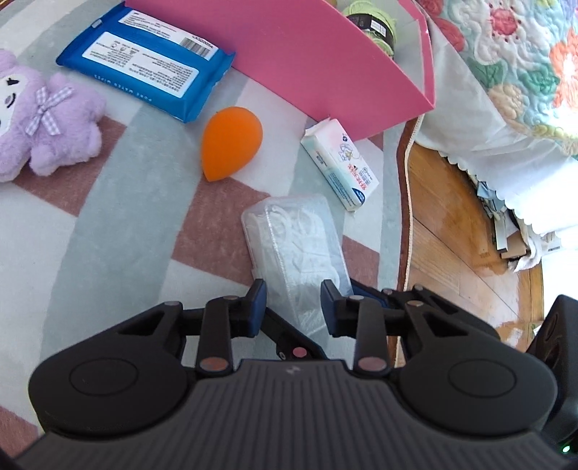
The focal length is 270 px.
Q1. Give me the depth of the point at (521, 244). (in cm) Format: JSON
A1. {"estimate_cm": 59.5}

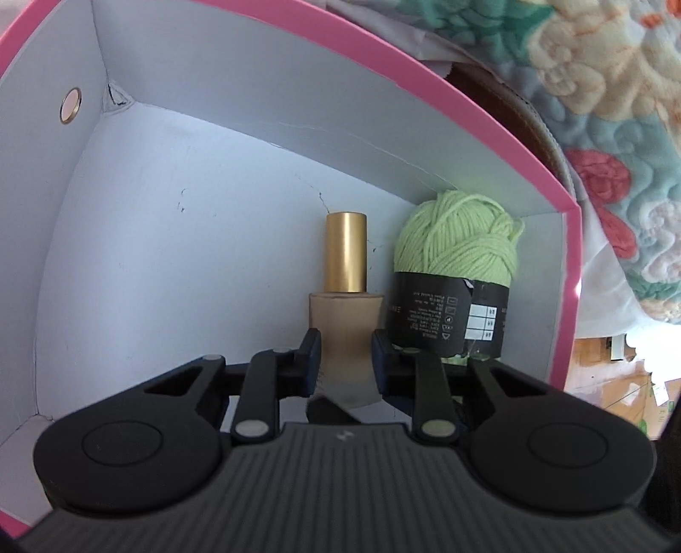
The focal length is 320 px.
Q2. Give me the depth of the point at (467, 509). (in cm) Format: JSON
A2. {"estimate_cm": 3.8}

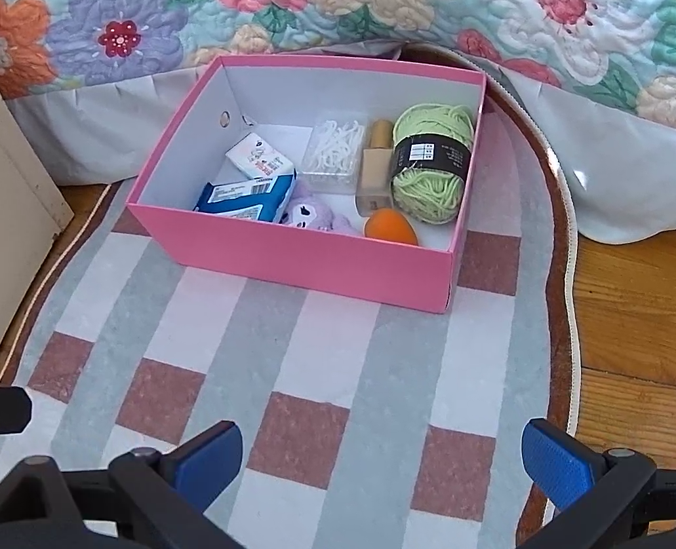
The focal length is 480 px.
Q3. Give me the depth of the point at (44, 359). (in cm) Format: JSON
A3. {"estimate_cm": 43.9}

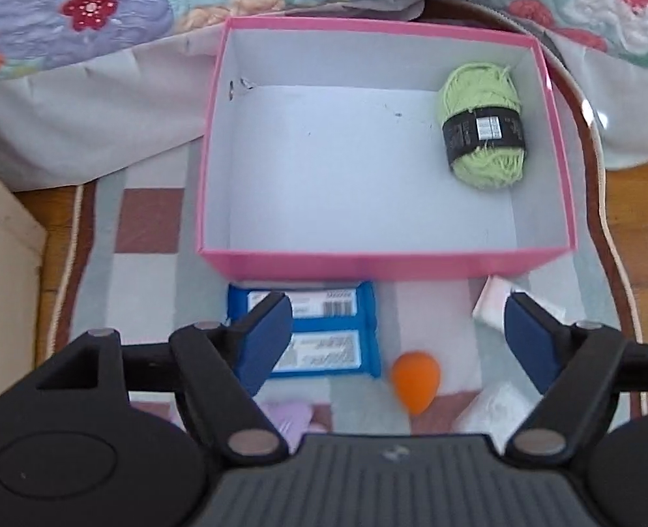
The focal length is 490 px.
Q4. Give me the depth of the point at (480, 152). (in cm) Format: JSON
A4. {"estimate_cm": 39.3}

